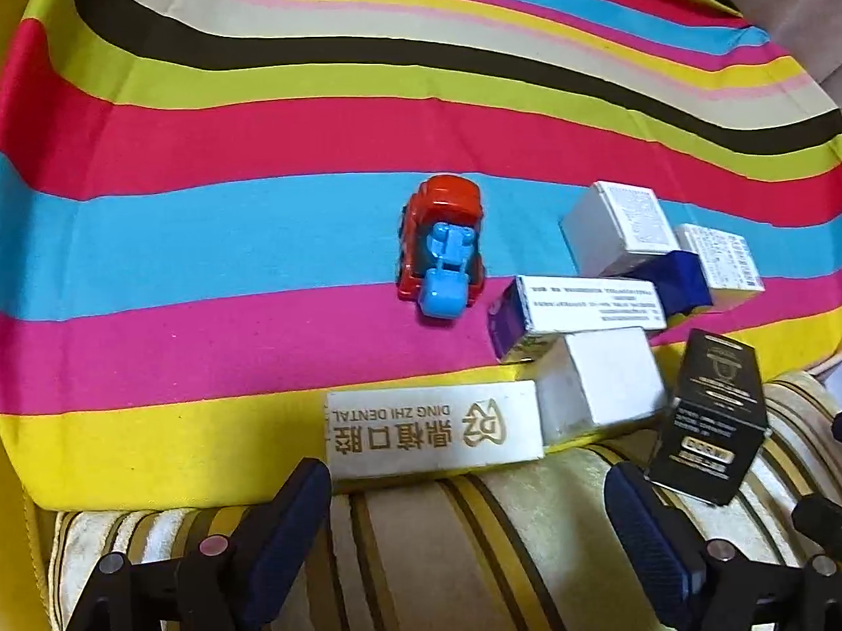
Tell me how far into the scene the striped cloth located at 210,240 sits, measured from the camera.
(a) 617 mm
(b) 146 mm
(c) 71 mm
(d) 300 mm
(b) 146 mm
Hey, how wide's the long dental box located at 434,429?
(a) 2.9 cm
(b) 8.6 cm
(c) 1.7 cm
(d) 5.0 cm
(a) 2.9 cm
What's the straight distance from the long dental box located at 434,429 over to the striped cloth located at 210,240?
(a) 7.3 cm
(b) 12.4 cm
(b) 12.4 cm
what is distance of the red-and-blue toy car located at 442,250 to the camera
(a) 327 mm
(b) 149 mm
(b) 149 mm
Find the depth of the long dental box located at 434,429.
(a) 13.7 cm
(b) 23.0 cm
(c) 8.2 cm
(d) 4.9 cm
(a) 13.7 cm
